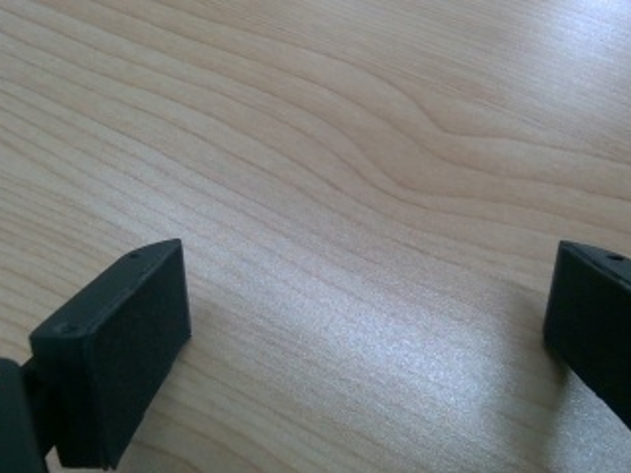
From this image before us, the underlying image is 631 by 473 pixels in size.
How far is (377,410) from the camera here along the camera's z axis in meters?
0.09

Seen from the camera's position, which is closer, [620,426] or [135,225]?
[620,426]

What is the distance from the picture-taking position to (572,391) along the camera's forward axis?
9.3 centimetres

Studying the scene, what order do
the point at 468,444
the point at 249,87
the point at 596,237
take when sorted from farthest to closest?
the point at 249,87 → the point at 596,237 → the point at 468,444

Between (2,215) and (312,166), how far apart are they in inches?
3.37

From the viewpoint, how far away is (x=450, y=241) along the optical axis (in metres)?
0.11

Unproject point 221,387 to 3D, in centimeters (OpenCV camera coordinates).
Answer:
(-2.1, 3.4, 9.6)

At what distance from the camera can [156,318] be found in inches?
3.06

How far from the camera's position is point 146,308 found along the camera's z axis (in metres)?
0.07

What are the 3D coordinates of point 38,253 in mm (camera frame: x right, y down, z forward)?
(-72, 4, 113)

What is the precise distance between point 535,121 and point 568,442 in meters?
0.09

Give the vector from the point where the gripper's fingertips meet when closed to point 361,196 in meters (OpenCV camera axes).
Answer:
(0.001, -0.020, 0.006)

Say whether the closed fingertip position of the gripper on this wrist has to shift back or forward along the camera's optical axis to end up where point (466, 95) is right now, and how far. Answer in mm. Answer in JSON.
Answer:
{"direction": "forward", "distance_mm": 22}

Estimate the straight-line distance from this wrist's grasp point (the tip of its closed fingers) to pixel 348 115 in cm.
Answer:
5.0

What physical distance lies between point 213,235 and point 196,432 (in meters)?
0.05

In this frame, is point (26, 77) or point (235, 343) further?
point (26, 77)

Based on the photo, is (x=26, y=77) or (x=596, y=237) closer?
(x=596, y=237)

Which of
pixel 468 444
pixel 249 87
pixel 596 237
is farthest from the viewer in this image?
pixel 249 87

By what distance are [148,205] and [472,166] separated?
9.1 centimetres

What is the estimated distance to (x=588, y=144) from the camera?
4.89 inches

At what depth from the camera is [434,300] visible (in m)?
0.10

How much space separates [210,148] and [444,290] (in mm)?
77

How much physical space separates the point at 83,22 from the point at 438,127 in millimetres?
132

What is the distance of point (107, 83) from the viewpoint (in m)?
0.14

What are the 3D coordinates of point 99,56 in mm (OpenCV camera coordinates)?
(-73, -61, 147)

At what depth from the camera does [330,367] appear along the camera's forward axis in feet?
0.32

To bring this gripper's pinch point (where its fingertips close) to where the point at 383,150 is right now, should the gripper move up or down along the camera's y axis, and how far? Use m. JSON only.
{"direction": "up", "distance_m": 0.034}
